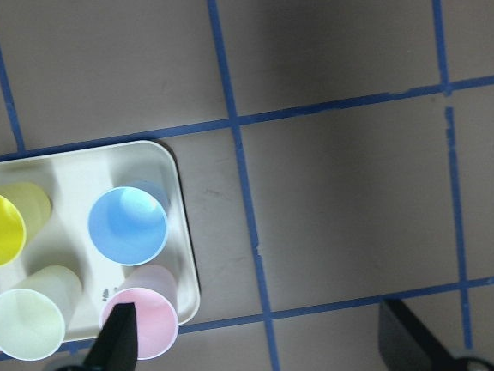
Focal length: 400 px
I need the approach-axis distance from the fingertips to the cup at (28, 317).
0.229 m
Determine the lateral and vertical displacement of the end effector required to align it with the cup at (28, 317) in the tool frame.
Left 0.213 m, down 0.122 m
